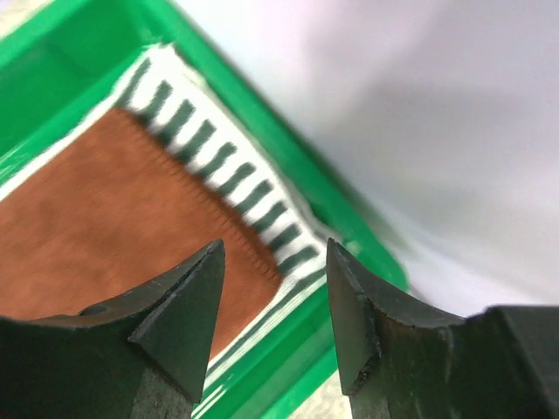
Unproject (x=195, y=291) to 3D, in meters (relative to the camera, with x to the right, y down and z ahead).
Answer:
(-0.027, 0.025, 0.101)

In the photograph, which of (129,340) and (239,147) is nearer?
(129,340)

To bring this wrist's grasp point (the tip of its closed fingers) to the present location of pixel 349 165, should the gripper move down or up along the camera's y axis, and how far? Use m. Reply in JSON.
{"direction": "up", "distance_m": 0.040}

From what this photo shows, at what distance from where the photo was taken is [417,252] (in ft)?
0.62

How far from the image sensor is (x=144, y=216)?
20.0 cm

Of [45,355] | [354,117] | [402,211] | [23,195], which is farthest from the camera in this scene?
[23,195]

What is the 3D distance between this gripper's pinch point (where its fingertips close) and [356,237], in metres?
0.06

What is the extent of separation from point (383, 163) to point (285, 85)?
0.190 ft

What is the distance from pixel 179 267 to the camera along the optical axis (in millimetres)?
111

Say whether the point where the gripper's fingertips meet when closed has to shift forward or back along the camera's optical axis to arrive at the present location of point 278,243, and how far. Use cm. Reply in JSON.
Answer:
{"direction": "forward", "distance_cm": 6.6}

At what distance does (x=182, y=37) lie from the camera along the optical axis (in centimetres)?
18.3

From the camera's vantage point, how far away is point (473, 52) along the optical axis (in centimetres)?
7.3

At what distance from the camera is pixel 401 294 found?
0.09 m

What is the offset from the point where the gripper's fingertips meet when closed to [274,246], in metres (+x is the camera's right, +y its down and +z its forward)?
(-0.002, 0.006, 0.067)

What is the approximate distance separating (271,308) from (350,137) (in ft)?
0.40

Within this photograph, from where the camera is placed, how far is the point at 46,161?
0.20 metres

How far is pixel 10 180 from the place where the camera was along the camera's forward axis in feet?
0.66

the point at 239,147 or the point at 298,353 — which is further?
the point at 298,353

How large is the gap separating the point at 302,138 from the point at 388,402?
0.488ft

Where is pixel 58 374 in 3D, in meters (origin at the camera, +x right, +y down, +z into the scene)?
(-0.032, 0.023, 0.048)

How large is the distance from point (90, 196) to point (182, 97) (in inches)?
3.08

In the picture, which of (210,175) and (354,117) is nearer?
(354,117)

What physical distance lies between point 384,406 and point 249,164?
0.510 feet

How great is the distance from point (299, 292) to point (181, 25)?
170 mm

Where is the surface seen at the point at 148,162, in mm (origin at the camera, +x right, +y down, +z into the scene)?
(-81, -26, 201)

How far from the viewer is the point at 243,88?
18.8 cm

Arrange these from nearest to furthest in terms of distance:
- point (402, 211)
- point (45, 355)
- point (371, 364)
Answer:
1. point (45, 355)
2. point (371, 364)
3. point (402, 211)
